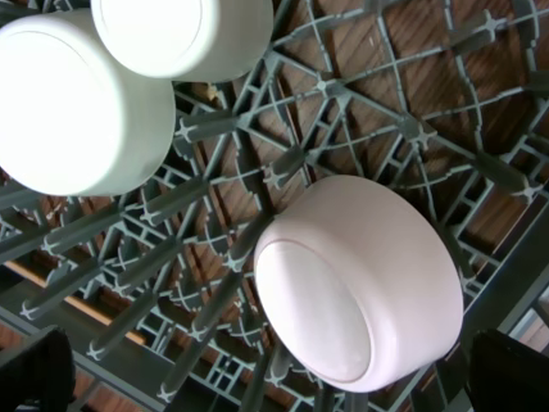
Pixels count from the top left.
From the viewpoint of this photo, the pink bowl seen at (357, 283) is 0.185 meters away.
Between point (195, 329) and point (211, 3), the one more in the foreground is point (211, 3).
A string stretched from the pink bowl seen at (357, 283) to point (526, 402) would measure 0.109 meters.
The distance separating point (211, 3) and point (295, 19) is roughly 0.115 meters.
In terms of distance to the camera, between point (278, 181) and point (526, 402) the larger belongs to point (278, 181).
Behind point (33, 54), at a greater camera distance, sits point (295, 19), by 0.051 meters.
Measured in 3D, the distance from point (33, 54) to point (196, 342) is 0.214 meters.
